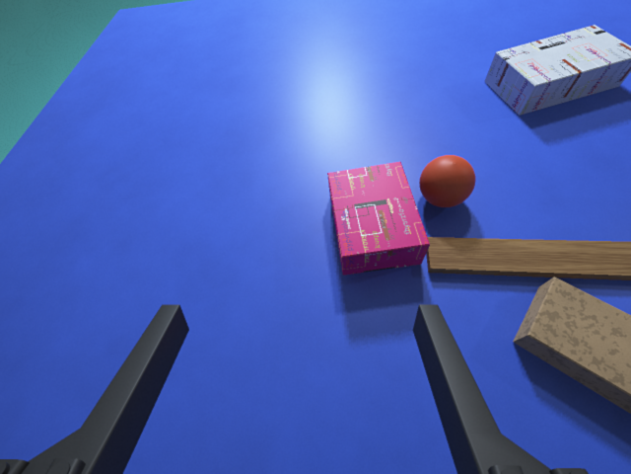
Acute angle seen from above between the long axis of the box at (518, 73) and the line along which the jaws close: 16 degrees
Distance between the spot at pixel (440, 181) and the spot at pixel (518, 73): 16.8 centimeters
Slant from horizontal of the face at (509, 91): 90 degrees
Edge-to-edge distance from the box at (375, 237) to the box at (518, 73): 15.7 centimeters
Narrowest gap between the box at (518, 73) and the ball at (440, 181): 11.7 centimeters
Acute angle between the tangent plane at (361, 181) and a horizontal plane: 0 degrees
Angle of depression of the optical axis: 59 degrees
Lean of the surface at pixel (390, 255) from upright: 1 degree
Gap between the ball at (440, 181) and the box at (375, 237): 1.3 centimeters
